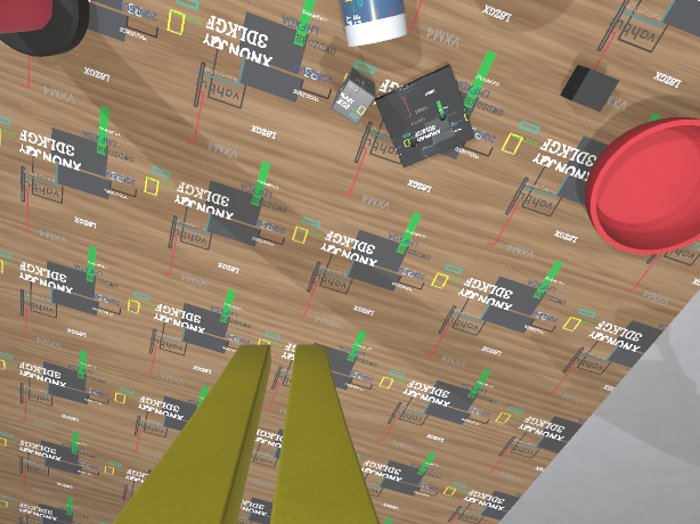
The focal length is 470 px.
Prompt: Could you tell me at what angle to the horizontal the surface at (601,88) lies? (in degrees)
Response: 0°

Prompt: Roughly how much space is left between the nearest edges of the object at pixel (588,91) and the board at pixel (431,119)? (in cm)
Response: 7.8 cm

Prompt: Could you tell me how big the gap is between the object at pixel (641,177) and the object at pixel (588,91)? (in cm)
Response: 3.2 cm

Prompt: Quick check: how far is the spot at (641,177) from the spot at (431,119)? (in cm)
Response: 20.4 cm

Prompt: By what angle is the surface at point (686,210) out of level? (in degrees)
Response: 60°

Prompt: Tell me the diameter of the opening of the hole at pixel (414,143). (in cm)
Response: 0.8 cm

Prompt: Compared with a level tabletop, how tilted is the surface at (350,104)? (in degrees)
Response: 0°

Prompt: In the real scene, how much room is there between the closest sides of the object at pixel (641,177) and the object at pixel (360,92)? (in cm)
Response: 20.4 cm

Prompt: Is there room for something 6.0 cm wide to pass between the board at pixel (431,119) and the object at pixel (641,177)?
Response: yes

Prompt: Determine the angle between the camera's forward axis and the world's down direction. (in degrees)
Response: 29°

